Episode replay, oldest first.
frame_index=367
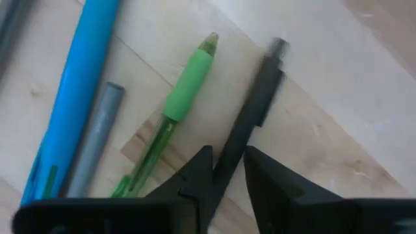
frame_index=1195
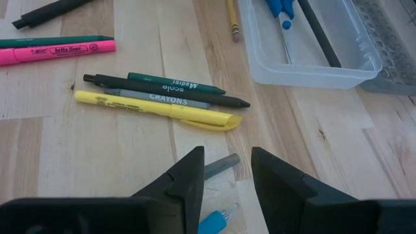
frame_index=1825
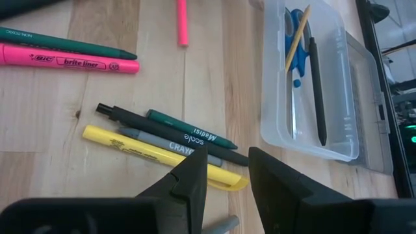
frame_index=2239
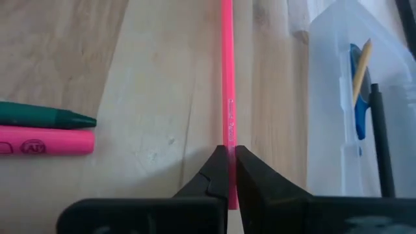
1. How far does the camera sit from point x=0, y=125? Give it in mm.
Estimated at 69 millimetres.
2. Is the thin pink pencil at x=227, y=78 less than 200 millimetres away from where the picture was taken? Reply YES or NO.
YES
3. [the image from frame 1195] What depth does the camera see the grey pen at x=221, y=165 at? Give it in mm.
That's 171 millimetres.
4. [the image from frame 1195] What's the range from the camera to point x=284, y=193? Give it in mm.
Roughly 70 millimetres.
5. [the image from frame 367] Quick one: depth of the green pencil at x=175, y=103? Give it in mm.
It's 101 millimetres away.
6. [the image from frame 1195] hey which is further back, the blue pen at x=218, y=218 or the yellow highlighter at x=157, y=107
The yellow highlighter, it's more distant.
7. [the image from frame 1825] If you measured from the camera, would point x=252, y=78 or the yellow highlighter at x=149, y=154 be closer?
The nearer one is the yellow highlighter at x=149, y=154.
